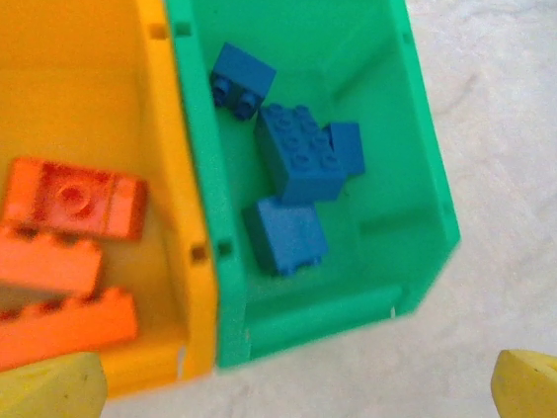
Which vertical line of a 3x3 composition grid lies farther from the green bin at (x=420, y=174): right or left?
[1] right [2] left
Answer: [2] left
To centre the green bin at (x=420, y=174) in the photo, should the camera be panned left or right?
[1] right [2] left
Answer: [1] right
